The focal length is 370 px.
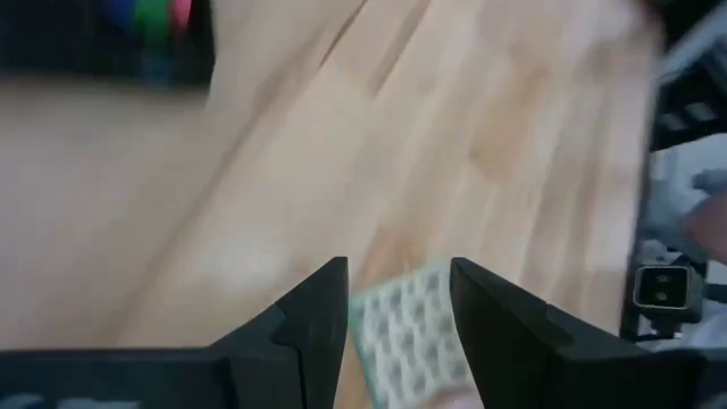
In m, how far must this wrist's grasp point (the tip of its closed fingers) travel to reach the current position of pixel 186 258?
0.14

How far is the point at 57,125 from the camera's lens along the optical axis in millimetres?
183

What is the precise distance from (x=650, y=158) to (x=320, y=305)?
58.9cm

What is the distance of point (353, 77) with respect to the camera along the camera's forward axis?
280mm

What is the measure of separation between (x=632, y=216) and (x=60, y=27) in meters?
0.55

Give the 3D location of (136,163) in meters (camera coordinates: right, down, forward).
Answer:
(-0.124, -0.019, 0.197)

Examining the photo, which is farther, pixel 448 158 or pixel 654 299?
pixel 654 299

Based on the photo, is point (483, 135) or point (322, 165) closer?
point (322, 165)

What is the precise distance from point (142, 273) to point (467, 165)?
0.825ft

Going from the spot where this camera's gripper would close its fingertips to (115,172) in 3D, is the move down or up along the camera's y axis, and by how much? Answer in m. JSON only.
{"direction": "up", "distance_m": 0.033}

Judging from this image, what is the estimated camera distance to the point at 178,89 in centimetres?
20.7

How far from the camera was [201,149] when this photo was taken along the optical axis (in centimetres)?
21.5

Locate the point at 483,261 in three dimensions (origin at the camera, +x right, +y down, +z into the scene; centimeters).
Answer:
(9.7, 5.2, 30.8)

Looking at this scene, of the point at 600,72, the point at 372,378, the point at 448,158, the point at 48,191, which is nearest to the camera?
the point at 48,191

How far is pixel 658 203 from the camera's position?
0.47 m

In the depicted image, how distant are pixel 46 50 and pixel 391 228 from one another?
0.707ft

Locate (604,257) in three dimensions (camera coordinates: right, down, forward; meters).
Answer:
(0.259, 0.063, 0.397)

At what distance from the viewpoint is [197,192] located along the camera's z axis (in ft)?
0.69

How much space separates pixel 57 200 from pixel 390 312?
20.0 centimetres

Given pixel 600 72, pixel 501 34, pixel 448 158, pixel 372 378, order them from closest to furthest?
pixel 372 378 → pixel 448 158 → pixel 501 34 → pixel 600 72

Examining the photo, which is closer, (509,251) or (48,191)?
(48,191)

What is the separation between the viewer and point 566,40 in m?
0.45

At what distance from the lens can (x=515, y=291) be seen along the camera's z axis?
0.265 feet

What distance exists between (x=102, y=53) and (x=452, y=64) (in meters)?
0.27

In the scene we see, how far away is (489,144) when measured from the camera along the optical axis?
1.116 ft

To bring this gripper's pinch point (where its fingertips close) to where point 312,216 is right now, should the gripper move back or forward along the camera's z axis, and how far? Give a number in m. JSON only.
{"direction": "forward", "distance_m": 0.132}

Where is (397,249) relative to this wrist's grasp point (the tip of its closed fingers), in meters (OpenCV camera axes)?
(0.012, 0.017, 0.159)
